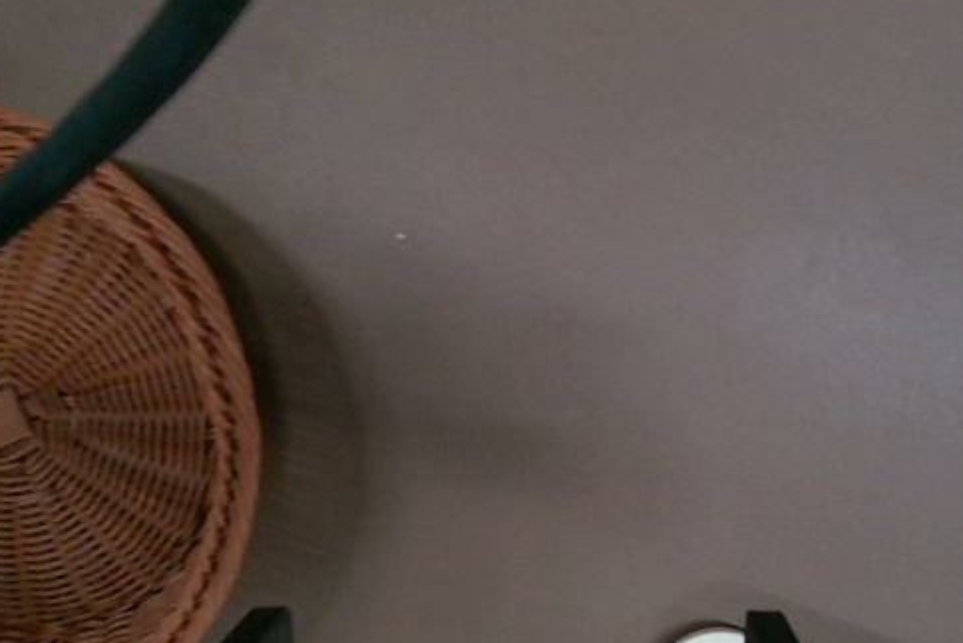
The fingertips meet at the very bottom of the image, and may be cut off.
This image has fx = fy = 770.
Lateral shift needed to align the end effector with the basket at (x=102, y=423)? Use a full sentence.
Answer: The lateral shift required before the jaws line up with the basket is 220 mm to the left.
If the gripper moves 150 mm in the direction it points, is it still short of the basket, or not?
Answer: Yes.
